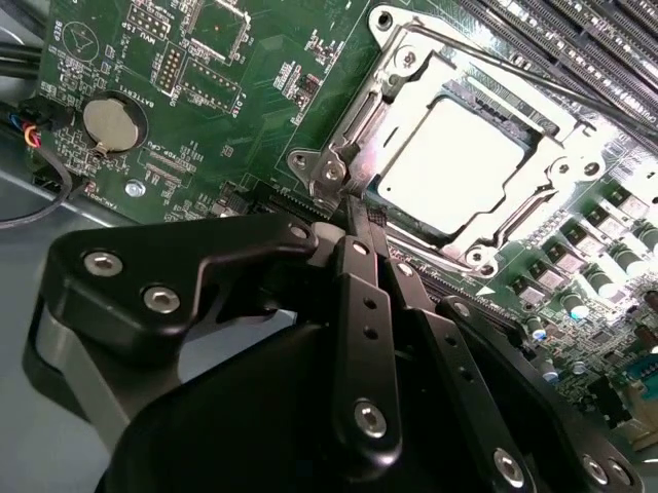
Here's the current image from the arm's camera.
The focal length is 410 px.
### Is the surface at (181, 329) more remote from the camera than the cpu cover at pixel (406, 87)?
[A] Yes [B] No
[B]

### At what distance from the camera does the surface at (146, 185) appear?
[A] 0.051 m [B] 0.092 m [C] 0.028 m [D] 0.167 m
[D]

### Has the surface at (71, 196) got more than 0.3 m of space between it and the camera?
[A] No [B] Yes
[A]

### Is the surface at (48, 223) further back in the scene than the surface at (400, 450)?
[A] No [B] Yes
[B]

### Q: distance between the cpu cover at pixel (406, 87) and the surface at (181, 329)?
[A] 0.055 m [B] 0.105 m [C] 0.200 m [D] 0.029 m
[B]

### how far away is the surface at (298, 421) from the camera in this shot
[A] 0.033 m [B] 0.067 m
[B]

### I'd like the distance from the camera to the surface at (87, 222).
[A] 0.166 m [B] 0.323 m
[A]

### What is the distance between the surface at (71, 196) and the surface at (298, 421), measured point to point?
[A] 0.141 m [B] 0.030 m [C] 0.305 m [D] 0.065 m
[A]

